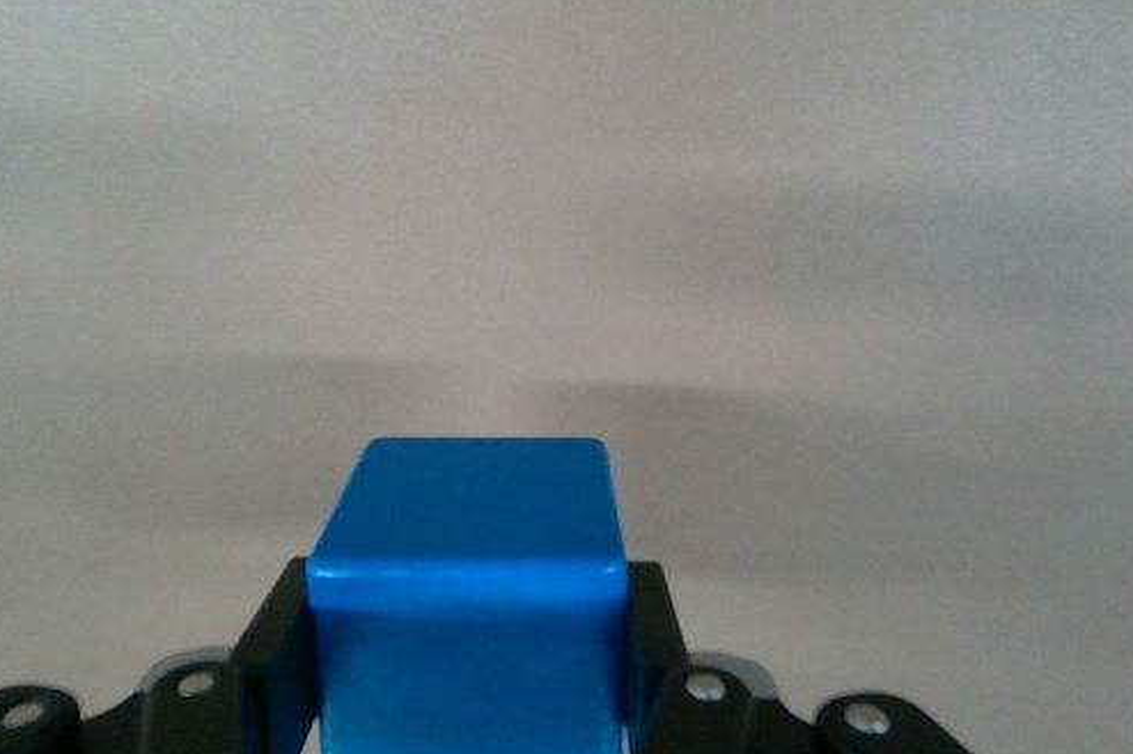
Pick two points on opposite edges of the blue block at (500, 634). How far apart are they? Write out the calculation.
Real size ~ 4.7 cm
Edges: (317, 643), (624, 628)
Size in the image = sqrt((624 - 317)**2 + (643 - 628)**2) = 307 px
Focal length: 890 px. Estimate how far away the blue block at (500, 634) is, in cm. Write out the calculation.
Distance = focal length * real size / size in the image = 890 * 4.7 / 307 = 13.6 cm
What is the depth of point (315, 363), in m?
0.263
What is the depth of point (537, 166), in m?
0.249
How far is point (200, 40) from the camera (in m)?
0.244
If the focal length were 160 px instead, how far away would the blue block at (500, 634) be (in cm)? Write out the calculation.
Distance = focal length * real size / size in the image = 160 * 4.7 / 307 = 2.4 cm
